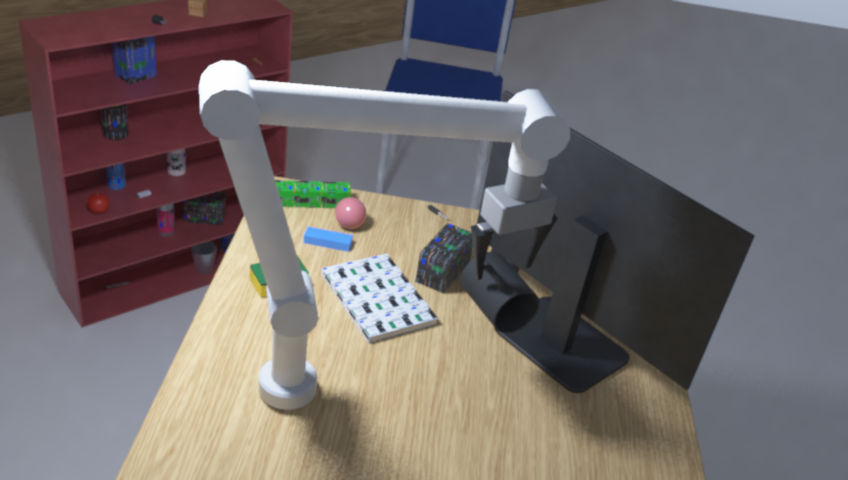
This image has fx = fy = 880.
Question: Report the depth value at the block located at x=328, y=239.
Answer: ~179 centimeters

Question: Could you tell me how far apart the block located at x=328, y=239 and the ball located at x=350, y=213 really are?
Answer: ~7 centimeters

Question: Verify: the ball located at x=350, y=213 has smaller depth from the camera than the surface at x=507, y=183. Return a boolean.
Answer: false

